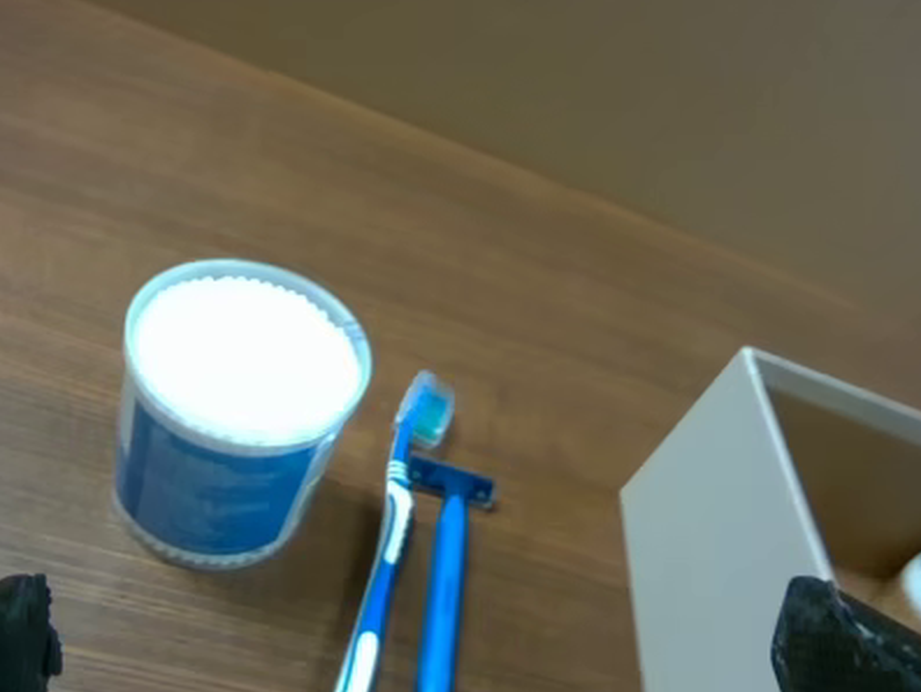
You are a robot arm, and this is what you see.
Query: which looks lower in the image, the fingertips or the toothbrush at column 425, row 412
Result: the fingertips
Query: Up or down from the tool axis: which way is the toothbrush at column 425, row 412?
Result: down
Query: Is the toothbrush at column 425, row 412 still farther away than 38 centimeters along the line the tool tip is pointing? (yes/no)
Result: no
